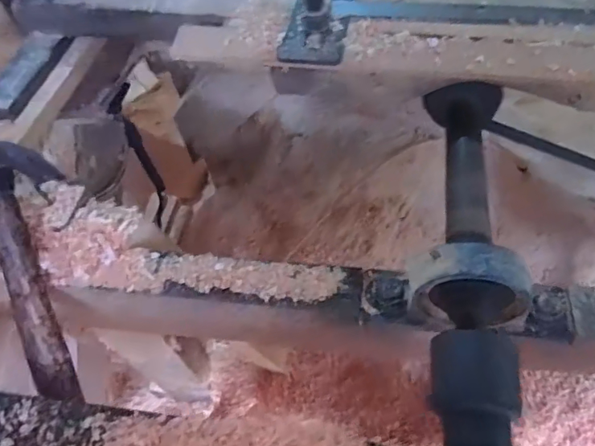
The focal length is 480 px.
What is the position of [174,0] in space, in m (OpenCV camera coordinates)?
(-0.136, -0.252, 0.534)

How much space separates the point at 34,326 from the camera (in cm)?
45.9

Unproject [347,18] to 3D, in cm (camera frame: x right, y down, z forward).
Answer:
(5.4, -21.7, 48.3)

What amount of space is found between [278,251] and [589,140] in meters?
1.013

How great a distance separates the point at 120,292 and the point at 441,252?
0.957 ft

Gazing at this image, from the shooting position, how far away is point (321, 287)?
44.0 centimetres

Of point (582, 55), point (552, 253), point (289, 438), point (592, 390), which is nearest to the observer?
point (289, 438)

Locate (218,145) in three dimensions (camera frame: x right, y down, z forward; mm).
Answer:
(-152, -157, 951)

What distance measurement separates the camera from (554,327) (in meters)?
0.394

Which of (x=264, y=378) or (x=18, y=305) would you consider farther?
(x=264, y=378)

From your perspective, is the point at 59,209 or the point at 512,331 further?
the point at 59,209

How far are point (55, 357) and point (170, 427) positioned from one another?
0.138m

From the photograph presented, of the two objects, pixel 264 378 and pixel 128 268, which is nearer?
pixel 128 268

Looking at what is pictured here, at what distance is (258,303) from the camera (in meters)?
0.446

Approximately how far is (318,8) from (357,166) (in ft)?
1.400

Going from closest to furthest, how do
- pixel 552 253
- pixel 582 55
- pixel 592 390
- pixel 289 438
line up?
1. pixel 289 438
2. pixel 582 55
3. pixel 592 390
4. pixel 552 253

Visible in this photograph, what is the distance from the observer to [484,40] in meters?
0.451

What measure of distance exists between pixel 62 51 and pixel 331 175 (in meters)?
0.446

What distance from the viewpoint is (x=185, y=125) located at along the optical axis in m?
0.894

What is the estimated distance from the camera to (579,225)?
3.714 ft

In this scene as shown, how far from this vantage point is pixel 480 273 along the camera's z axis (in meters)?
0.348

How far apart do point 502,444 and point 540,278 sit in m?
0.770

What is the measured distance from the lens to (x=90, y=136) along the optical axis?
58.6cm
